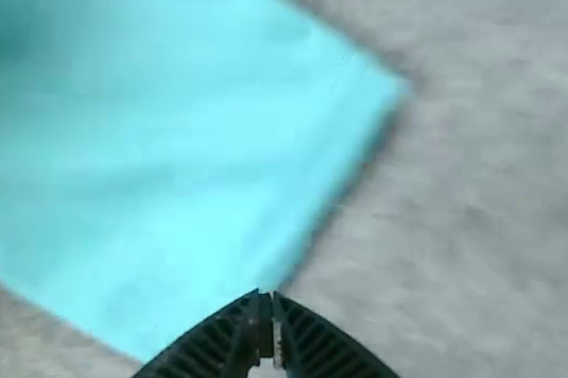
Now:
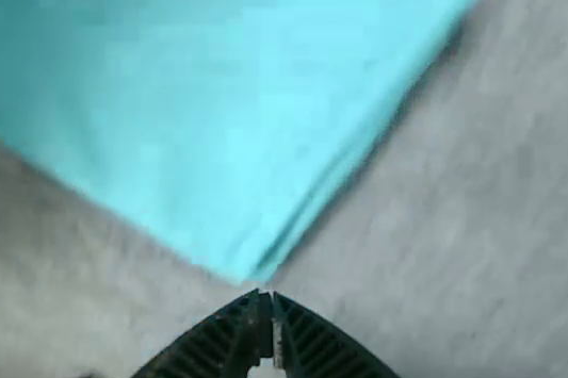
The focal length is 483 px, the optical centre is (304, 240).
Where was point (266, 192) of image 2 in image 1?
[191, 288]
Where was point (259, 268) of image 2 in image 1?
hidden
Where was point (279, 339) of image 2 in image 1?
on the gripper
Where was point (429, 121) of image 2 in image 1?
[347, 224]
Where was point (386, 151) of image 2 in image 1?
[307, 251]
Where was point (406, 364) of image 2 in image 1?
out of view
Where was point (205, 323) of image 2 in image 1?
on the gripper
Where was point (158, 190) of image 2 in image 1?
[81, 285]
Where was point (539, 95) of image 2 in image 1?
[449, 202]
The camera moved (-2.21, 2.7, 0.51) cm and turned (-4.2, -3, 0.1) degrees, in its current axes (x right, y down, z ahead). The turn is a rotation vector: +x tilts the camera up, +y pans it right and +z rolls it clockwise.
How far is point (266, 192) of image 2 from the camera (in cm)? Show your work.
In image 1: (191, 288)
Lens distortion: small
With the camera's turn undone = (191, 288) rotated by (4.2, 3, -0.1) degrees = (218, 252)
Disparity in y = 252 - 192 = 60 px
Pixels from centre = 252 - 240 = 12 px
Depth = (focal length * move down - pixels from centre * move ahead) / disparity = (483 * 2.7 - 12 * 0.51) / 60 = (1304.1 - 6.12) / 60 = 1297.98 / 60 = 21.6 cm
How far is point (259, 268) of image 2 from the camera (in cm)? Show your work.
In image 1: hidden, so can't triangulate
Depth ~ 23.1 cm
